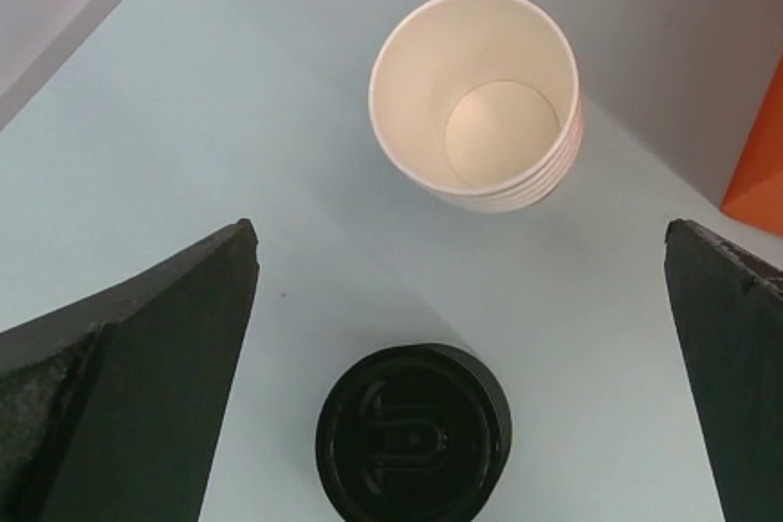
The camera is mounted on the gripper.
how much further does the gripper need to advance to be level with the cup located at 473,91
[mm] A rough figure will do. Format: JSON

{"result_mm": 187}

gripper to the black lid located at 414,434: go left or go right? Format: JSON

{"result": "left"}

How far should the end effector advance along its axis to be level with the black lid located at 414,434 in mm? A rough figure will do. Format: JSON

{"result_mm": 33}

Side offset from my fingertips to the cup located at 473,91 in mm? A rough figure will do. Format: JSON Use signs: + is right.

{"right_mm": 6}

